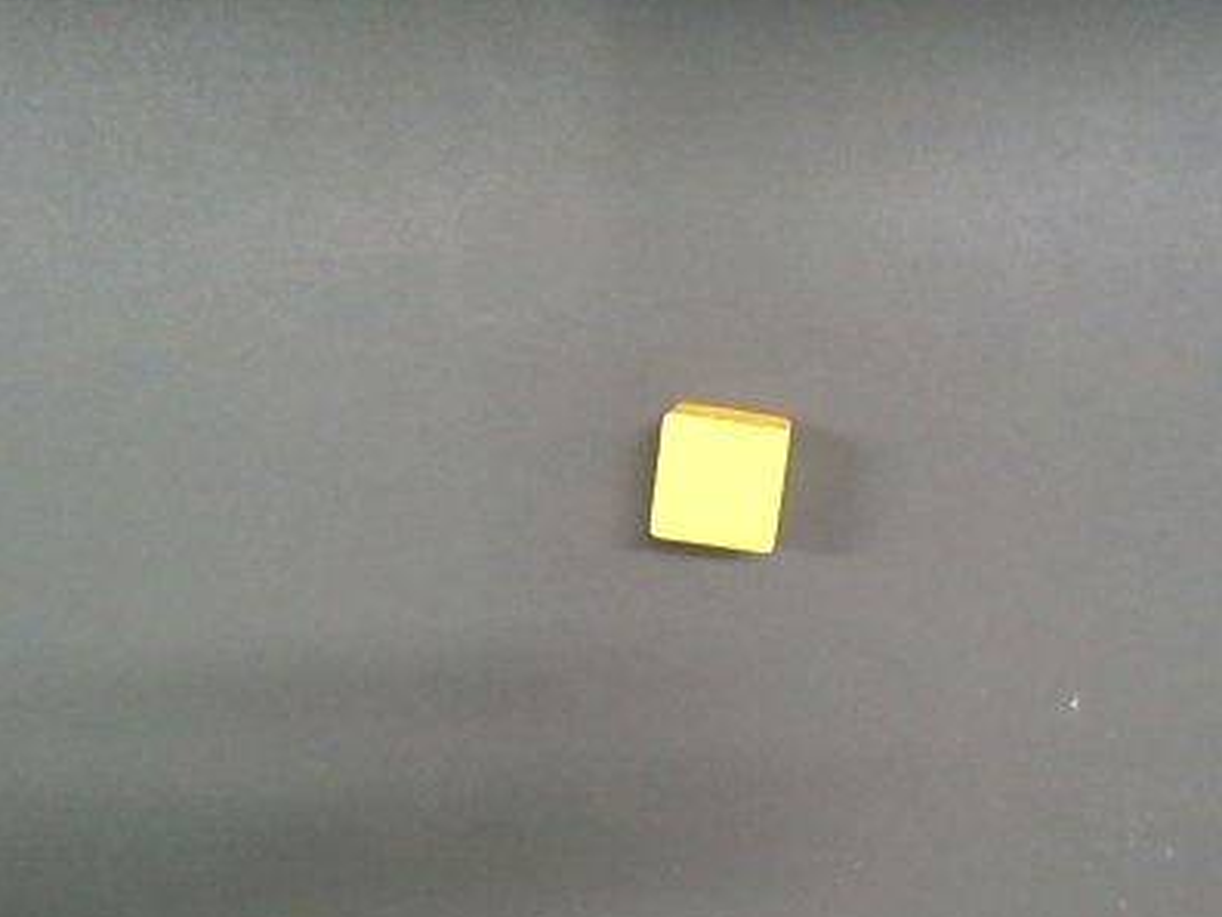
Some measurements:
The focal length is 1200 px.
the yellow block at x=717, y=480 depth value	47.2 cm
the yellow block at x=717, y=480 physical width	4.9 cm
